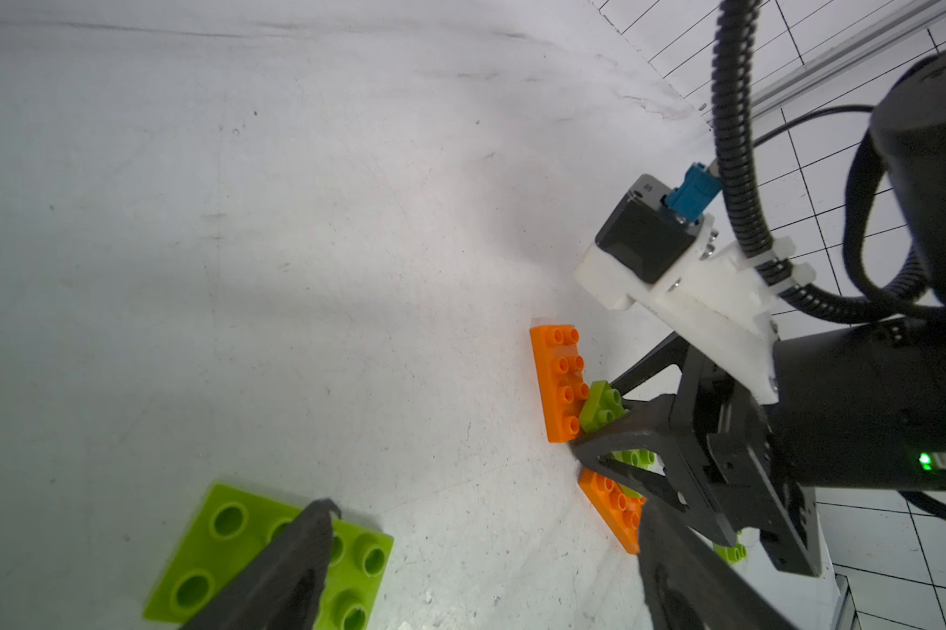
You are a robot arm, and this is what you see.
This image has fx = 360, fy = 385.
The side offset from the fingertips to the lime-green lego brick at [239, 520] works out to 7 cm to the left.
